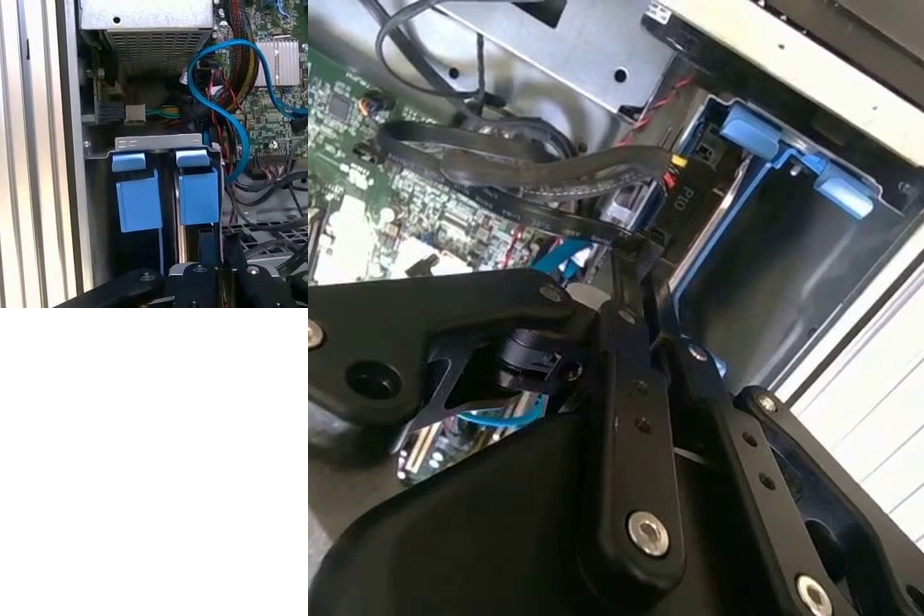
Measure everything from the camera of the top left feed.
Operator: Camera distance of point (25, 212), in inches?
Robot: ~12.5 inches.
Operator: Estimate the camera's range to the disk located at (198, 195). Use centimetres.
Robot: ~16.9 centimetres.
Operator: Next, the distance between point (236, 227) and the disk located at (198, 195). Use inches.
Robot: ~5.9 inches.
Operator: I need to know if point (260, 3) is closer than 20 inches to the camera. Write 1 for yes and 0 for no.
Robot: 1
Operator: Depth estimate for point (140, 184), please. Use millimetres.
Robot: ~169 millimetres.
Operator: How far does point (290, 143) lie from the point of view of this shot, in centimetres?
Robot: ~30.6 centimetres.
